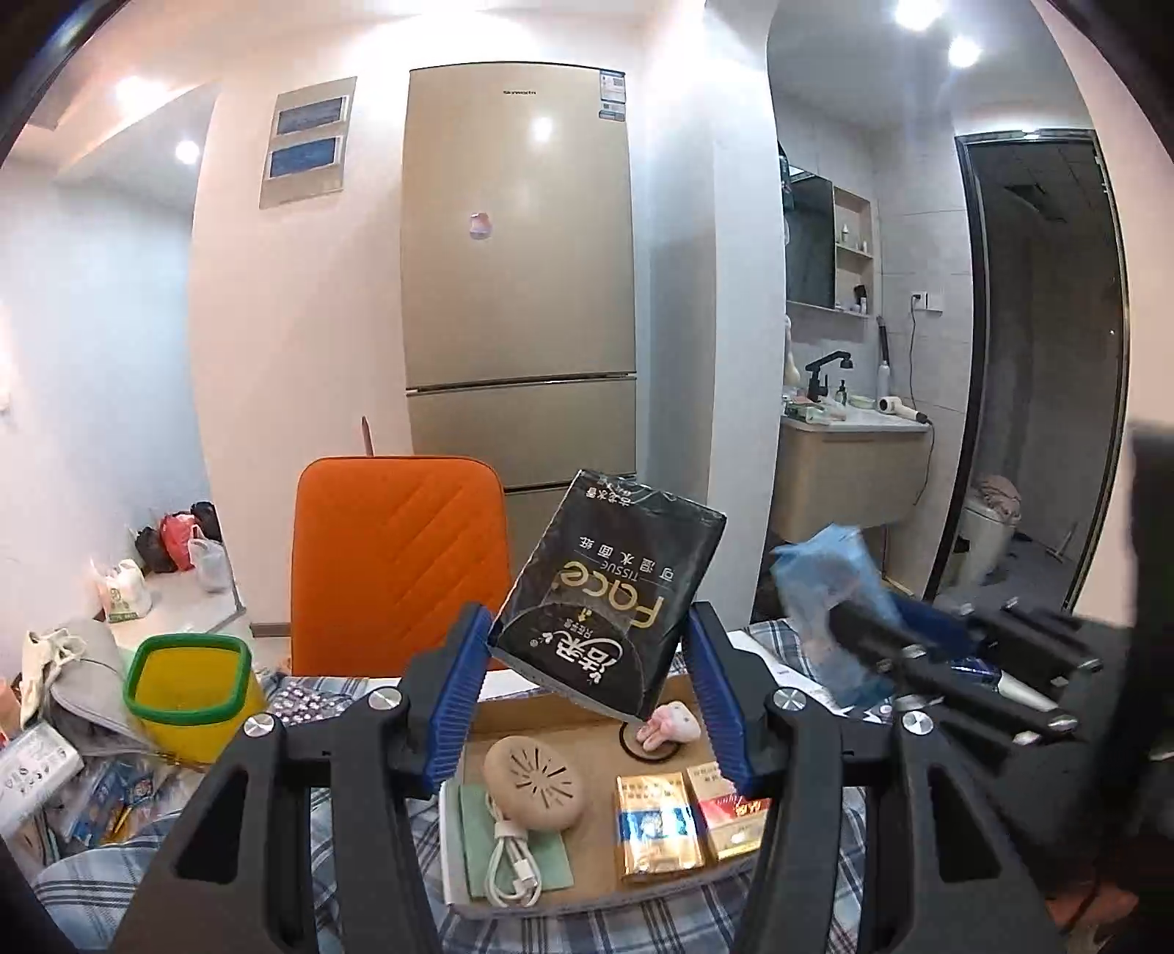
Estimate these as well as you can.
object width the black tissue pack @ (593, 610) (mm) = 46
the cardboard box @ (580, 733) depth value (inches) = 13.9
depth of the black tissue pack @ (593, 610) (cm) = 11.7
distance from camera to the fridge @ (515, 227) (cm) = 83.8
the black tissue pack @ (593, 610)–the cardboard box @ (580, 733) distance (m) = 0.295
